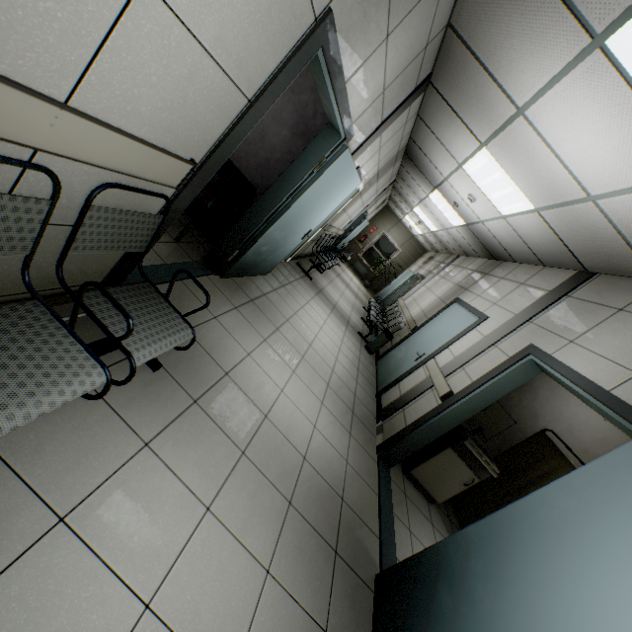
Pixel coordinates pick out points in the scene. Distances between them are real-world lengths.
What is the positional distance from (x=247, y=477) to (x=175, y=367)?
924 millimetres

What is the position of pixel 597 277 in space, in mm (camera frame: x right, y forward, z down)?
(3224, 3613, -435)

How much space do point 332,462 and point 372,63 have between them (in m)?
3.38

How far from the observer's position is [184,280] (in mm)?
3184

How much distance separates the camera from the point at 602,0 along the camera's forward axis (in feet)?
5.42

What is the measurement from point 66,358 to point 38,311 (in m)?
0.24

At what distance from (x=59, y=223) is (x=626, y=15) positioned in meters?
2.98

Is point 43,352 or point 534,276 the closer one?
point 43,352

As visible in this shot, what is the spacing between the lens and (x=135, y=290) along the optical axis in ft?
5.91

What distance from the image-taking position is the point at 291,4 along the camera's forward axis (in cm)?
137

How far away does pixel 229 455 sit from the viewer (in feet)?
7.05

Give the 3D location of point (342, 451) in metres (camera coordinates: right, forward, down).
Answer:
(0.28, 3.33, 1.43)

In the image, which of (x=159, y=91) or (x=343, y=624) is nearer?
(x=159, y=91)

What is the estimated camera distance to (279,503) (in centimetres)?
221

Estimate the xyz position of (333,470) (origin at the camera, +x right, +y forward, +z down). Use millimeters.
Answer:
(163, 2975, 1455)

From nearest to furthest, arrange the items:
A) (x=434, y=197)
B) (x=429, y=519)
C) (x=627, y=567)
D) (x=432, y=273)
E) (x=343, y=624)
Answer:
1. (x=627, y=567)
2. (x=343, y=624)
3. (x=429, y=519)
4. (x=434, y=197)
5. (x=432, y=273)

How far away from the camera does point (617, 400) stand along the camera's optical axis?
2.23 metres

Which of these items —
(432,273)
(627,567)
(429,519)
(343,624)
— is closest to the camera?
(627,567)

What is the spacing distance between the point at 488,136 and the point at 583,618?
13.1ft

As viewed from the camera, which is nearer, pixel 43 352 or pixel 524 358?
pixel 43 352

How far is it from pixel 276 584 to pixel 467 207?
6101mm

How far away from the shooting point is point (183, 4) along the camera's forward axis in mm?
1046

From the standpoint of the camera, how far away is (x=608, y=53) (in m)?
1.83
